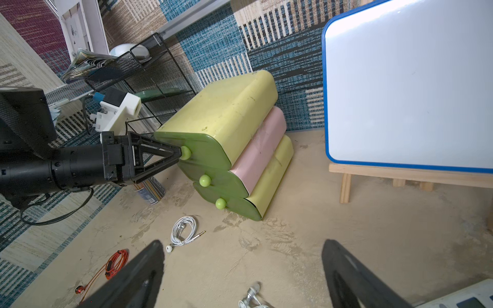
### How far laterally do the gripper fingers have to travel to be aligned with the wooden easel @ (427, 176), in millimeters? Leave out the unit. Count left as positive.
-249

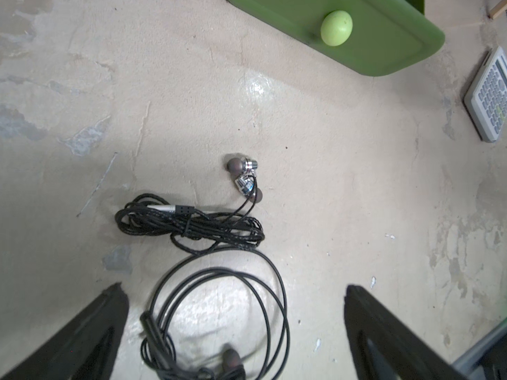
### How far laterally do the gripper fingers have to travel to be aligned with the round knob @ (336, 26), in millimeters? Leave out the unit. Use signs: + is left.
-76

